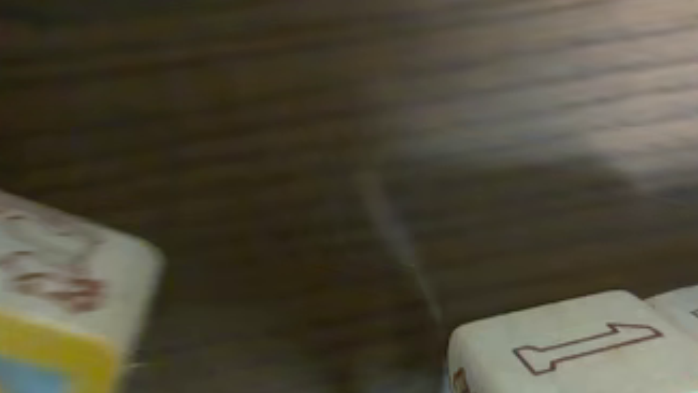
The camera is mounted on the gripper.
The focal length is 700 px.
If you measured straight from the spot at pixel <215, 245> to the spot at pixel <248, 389> with a ruler, what would you get? Reply in plain English. -> The direct distance between the spot at pixel <215, 245> and the spot at pixel <248, 389> works out to 0.8 inches.
how far between the spot at pixel <452, 222> and the spot at pixel <426, 245>
Reply in plain English. -> The 3D distance between the spot at pixel <452, 222> and the spot at pixel <426, 245> comes to 0.2 inches.
Tell me if the spot at pixel <267, 155> is nearer to the camera than 4.7 inches. -> Yes
How far away from the viewer does the spot at pixel <286, 33> sit? Reply in plain English. -> Seen from the camera, the spot at pixel <286, 33> lies at a depth of 3.5 inches.
Estimate the camera's range to the spot at pixel <452, 222>. Reply in plain English. -> From where the picture was taken, the spot at pixel <452, 222> is about 3.8 inches away.
need distance the spot at pixel <286, 33> to the spot at pixel <205, 194>
Reply in plain English. -> distance from the spot at pixel <286, 33> to the spot at pixel <205, 194> is roughly 0.9 inches
please estimate depth for the spot at pixel <215, 245>
Reply in plain English. -> The z-distance from the camera to the spot at pixel <215, 245> is 3.7 inches.
